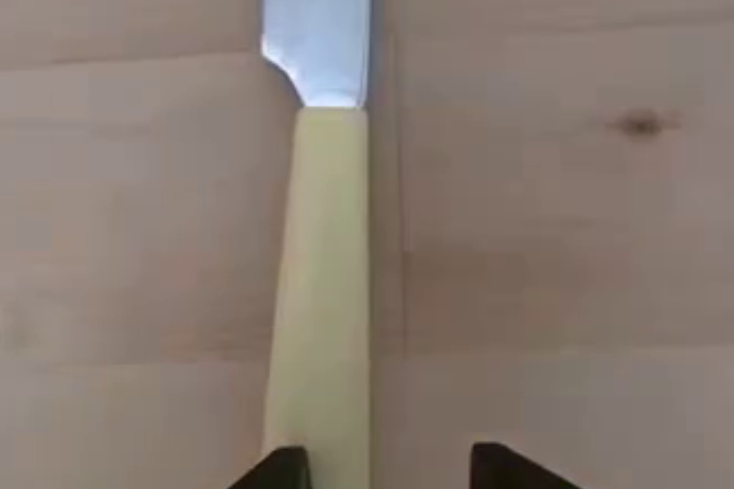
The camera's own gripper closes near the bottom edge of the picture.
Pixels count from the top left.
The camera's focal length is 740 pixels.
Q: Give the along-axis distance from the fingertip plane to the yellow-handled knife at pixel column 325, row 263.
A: 0.2 inches.
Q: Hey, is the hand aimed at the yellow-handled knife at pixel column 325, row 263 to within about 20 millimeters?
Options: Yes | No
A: No
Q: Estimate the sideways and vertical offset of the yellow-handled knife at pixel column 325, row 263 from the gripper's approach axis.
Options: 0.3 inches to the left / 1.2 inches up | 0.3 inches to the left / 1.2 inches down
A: 0.3 inches to the left / 1.2 inches up
